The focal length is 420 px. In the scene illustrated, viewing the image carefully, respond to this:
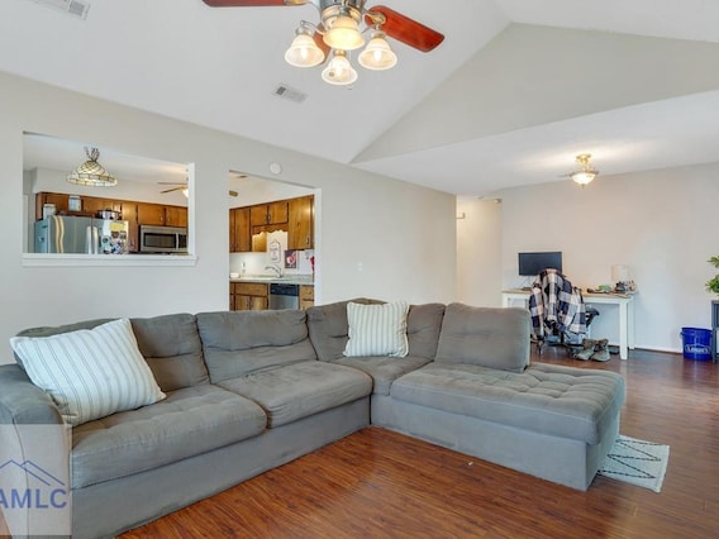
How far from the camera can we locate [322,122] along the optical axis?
4405 mm

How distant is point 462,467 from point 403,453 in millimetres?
370

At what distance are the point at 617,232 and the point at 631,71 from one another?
3.16 meters

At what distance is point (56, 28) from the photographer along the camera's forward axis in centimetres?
273

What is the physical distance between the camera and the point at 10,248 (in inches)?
116

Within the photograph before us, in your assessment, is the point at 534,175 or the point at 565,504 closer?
the point at 565,504

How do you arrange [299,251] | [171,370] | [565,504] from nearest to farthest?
1. [565,504]
2. [171,370]
3. [299,251]

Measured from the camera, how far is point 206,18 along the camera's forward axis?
300 cm

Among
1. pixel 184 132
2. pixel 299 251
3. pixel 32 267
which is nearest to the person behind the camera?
pixel 32 267

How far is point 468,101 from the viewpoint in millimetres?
4271

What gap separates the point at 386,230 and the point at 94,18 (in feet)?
13.2

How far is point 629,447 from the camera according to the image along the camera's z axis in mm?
2638

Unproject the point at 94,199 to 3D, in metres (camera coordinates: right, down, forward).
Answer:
(-4.01, -1.06, 6.32)

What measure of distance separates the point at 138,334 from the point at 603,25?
163 inches

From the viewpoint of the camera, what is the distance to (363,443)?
2721 millimetres

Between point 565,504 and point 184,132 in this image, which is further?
point 184,132

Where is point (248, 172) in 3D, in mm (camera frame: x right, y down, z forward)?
(-1154, -1009, 4343)

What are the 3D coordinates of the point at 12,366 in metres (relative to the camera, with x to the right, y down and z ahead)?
(-1.78, 0.50, 2.15)

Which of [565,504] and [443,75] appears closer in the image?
[565,504]

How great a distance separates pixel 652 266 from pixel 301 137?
4948mm

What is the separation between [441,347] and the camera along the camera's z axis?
10.8ft

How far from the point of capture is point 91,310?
3302mm

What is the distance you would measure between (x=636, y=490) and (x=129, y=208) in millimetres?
7127
